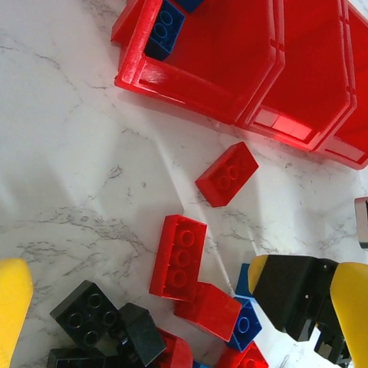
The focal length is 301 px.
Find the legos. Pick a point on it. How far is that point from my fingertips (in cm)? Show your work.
Where the fingertips would meet: pixel (181, 276), depth ≈ 9.5 cm
Legos: pixel (179, 257), depth ≈ 24.1 cm
Forward = object depth - fingertip depth = 24.1 - 9.5 = 14.6 cm
Right of the fingertips ≈ 0.0 cm
Down from the fingertips ≈ 3.0 cm
Distance = sqrt(forward^2 + right^2 + down^2) = sqrt(14.6^2 + 0.0^2 + 3.0^2) = 14.9 cm
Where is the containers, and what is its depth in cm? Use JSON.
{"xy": [241, 68], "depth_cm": 27.5}
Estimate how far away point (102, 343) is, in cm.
21.1
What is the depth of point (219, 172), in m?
0.28
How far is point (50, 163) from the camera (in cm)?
21.4
